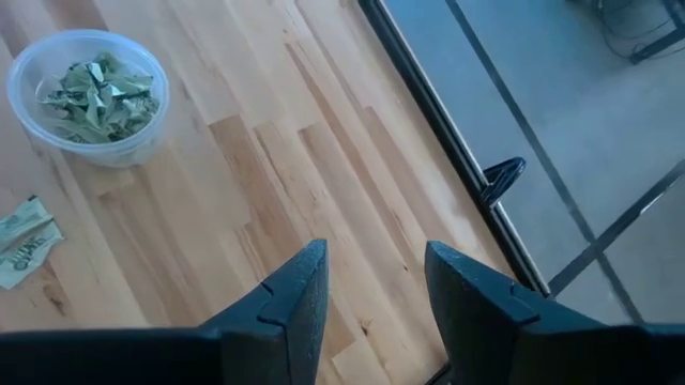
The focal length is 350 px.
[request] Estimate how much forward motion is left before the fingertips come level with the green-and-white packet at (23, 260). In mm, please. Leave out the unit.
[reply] 159
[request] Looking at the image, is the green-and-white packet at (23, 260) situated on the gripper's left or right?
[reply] left
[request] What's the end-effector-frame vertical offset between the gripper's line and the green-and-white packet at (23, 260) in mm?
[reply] down: 102
